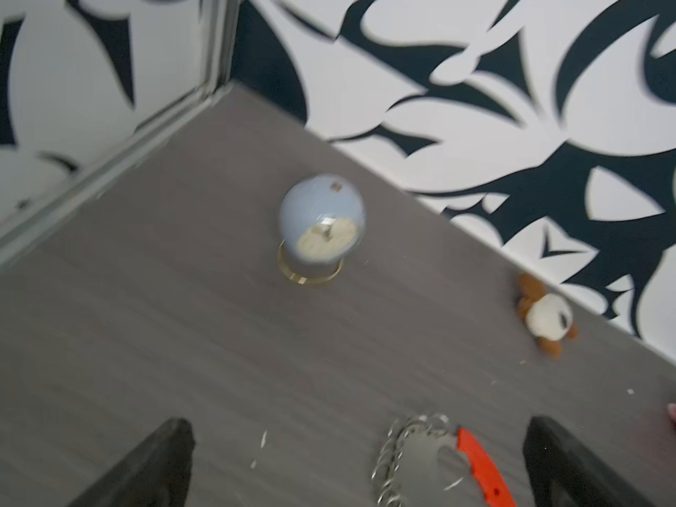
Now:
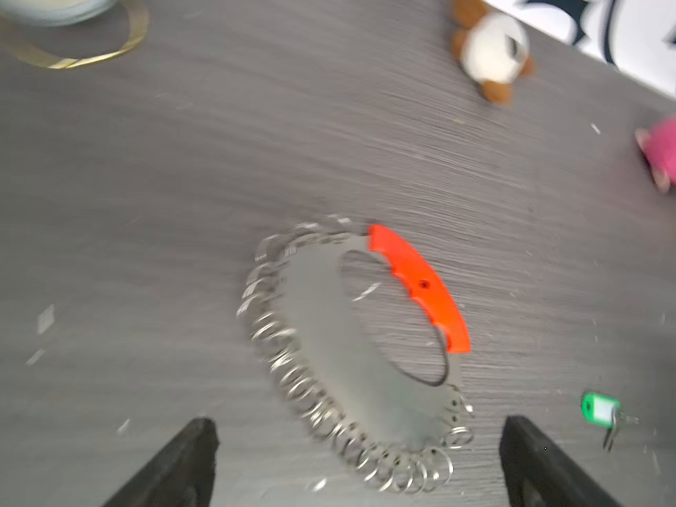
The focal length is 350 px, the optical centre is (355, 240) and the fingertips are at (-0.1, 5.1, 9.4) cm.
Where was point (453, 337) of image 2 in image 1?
out of view
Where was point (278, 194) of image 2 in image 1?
[402, 389]
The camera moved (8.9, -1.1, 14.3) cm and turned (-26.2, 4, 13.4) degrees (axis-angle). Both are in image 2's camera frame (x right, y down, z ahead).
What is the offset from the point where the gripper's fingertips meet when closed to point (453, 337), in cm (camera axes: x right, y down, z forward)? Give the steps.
Match in image 1: out of view, so can't triangulate
Estimated depth ≈ 27.0 cm
Right of the camera ≈ 7.5 cm
Down from the camera ≈ 7.0 cm
From the fingertips = (right, down, depth) − fingertips = (7.5, 7.0, 27.0) − (-0.1, 5.1, 9.4) = (7.6, 1.9, 17.6) cm
If I closed now, would that point be between the fingertips? no
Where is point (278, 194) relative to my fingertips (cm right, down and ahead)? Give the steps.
Match in image 1: (402, 389)
Lens distortion: small
With the camera's turn undone = (402, 389) rotated by (26.2, -4, -13.4) degrees = (387, 211)
Disparity in x = 387 − 278 = 109 px
Pixels from centre = 387 − 355 = 32 px
Depth = (focal length × move right − pixels from centre × move ahead) ÷ disparity = (350 × 8.9 − 32 × 14.3) ÷ 109 = (3115 − 457.6) ÷ 109 = 2657.4 ÷ 109 = 24.4 cm
Right of the camera ≈ -5.4 cm
Down from the camera ≈ -3.0 cm
From the fingertips = (right, down, depth) − fingertips = (-5.4, -3.0, 24.4) − (-0.1, 5.1, 9.4) = (-5.3, -8.1, 15.0) cm
If I closed now, would that point be between the fingertips? no
